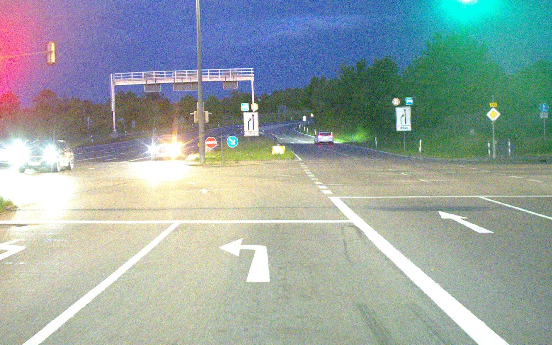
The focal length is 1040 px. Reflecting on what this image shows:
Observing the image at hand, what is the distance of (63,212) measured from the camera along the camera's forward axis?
73.3 ft

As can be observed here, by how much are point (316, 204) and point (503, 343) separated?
16264 mm

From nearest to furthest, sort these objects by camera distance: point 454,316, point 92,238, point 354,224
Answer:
point 454,316 → point 92,238 → point 354,224

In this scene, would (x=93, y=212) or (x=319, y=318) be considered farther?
(x=93, y=212)

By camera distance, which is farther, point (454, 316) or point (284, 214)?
point (284, 214)

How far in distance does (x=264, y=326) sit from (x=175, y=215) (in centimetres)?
1282

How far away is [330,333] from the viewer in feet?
28.0

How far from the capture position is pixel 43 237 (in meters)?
16.8

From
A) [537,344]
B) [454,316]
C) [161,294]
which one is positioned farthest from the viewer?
[161,294]

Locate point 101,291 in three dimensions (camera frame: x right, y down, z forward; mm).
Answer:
(-1797, 1221, 10696)

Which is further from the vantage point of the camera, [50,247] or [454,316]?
[50,247]

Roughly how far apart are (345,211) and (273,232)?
16.4 ft

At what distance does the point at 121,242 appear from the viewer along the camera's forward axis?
16.0 m

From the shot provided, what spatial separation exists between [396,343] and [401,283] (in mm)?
3399

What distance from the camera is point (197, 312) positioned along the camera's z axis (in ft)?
31.2

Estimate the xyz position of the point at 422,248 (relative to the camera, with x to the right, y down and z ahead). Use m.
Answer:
(2.12, 1.09, 15.08)

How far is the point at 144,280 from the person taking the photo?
38.3ft

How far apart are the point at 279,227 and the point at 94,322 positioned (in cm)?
959

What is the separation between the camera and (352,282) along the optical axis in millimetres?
11726

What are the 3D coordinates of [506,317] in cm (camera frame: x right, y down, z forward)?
(206, 129, 931)

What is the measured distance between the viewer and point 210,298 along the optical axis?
404 inches

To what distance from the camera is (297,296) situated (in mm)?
10504

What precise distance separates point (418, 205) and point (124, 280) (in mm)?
13339
